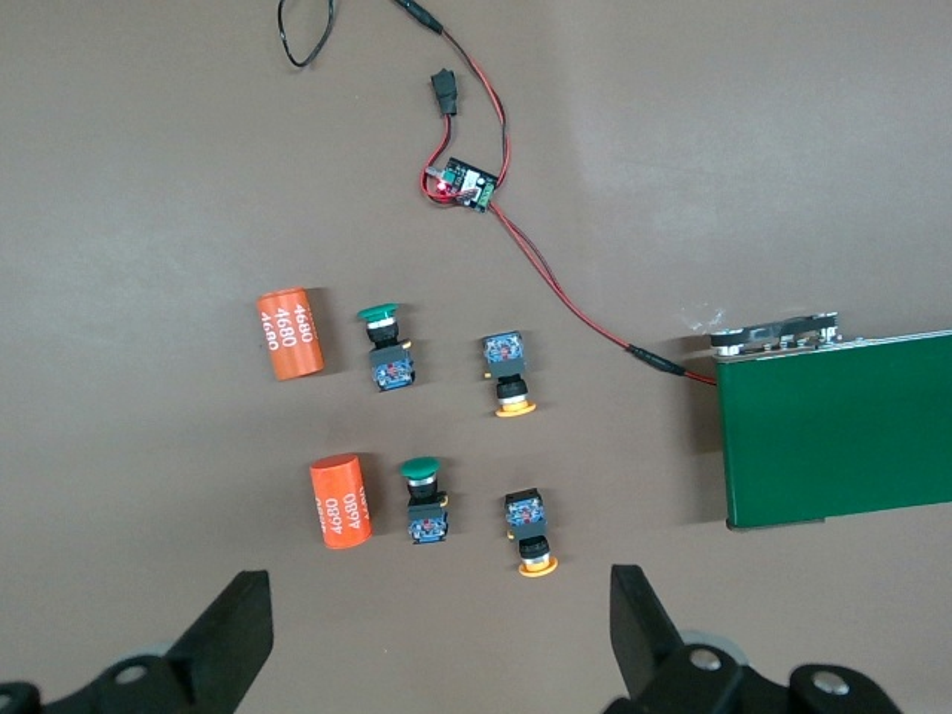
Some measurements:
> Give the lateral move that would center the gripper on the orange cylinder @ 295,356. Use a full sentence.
The side-to-side move that centers the gripper on the orange cylinder @ 295,356 is 0.159 m to the left.
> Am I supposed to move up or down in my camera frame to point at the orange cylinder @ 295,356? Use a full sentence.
To line up on the orange cylinder @ 295,356, the camera view shows the gripper should go up.
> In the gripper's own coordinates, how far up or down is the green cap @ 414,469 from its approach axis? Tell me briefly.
Move the gripper 0.073 m down.
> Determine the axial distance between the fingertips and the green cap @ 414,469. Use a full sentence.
The axial distance from the jaws to the green cap @ 414,469 is 0.381 m.
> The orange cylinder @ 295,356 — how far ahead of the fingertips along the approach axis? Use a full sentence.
Looking down the gripper's axis, the fingertips are behind the orange cylinder @ 295,356 by 0.365 m.
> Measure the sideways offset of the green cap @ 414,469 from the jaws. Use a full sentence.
The horizontal offset in the image from the tool tip to the green cap @ 414,469 is 0.054 m to the left.
